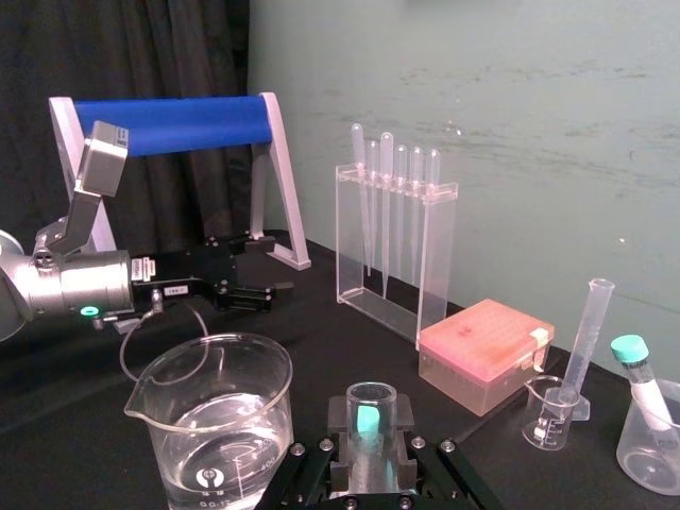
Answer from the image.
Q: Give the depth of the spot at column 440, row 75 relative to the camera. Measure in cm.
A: 81.1 centimeters
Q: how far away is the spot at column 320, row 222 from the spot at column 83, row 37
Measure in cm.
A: 73.9 centimeters
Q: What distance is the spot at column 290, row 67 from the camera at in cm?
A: 118.8 centimeters
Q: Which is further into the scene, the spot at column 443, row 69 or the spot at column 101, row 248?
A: The spot at column 443, row 69
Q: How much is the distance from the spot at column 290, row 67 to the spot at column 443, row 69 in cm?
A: 54.9 centimeters
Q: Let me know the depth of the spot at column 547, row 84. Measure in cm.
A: 66.0 centimeters
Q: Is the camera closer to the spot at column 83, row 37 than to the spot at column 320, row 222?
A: Yes
